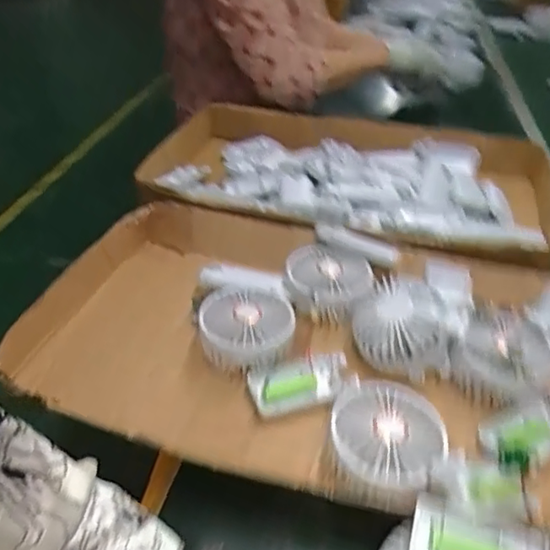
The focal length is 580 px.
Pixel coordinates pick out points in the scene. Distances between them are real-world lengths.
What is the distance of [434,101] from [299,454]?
0.813 meters

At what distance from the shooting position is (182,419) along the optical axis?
0.552 m

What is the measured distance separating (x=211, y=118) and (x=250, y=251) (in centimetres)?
42.3

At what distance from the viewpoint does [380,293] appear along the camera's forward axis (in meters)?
0.548

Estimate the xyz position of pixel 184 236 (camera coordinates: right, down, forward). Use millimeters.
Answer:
(-107, -45, 688)

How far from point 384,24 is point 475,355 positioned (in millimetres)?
1416

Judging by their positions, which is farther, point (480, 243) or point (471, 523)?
point (480, 243)

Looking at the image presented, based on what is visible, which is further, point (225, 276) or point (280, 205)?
point (280, 205)

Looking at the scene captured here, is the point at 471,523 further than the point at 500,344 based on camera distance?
No

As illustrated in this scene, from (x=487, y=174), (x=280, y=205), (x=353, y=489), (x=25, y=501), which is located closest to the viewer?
(x=25, y=501)

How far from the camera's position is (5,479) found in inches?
11.86

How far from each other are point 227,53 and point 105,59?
0.552 metres

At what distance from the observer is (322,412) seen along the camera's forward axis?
47.8 cm

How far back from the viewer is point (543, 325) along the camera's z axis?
1.727 ft

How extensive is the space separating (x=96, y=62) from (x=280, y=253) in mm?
998

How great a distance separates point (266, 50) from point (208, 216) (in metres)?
0.375

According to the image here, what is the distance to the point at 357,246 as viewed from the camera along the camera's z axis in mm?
638

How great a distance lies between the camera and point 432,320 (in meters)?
0.509

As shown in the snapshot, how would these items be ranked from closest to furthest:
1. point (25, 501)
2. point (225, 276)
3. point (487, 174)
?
1. point (25, 501)
2. point (225, 276)
3. point (487, 174)

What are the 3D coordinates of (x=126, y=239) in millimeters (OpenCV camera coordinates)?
(-165, -39, 653)

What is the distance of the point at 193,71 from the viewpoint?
3.420 feet

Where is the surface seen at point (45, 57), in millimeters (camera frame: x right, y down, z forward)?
(-600, -567, 1526)

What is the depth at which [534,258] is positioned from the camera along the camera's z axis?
24.95 inches
